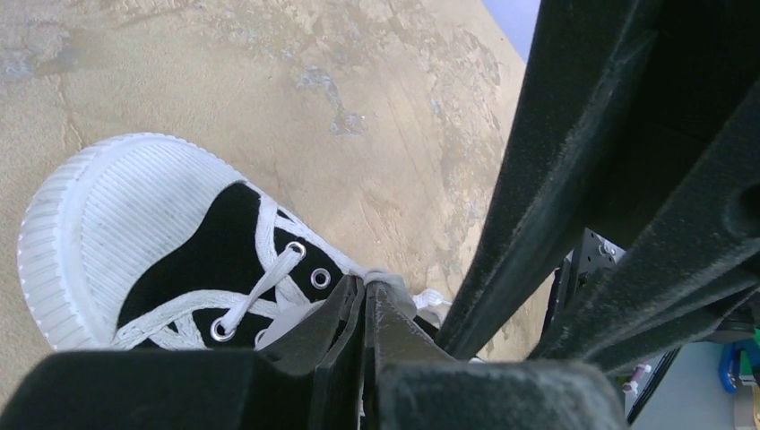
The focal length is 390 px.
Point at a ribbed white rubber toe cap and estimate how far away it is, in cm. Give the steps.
Pixel: (119, 205)
Endpoints: (46, 180), (151, 264)
Apparent span = sqrt((151 - 46)^2 + (264 - 180)^2) = 134 px
Real span ≈ 4.5 cm
Depth = focal length * real span / apparent span = 390 * 4.5 / 134 = 13.1 cm
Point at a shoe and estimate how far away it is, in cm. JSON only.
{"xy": [169, 260], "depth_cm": 13.5}
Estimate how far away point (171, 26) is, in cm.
21.0
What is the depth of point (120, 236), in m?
0.127
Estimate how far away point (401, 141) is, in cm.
30.2
